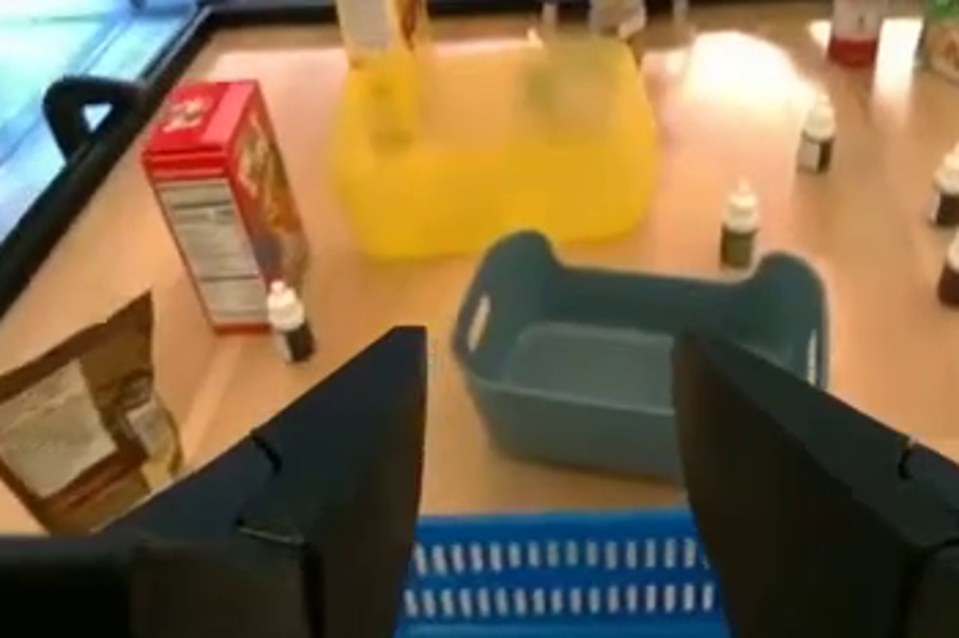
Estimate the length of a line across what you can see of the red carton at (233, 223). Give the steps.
Actual size ≈ 13.4 cm
Edge pixels: (188, 87), (268, 326)
Size in the image = √((268 - 188)² + (326 - 87)²) = 252 px
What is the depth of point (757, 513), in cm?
8.1
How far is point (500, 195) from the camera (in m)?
0.50
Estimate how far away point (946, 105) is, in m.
0.58
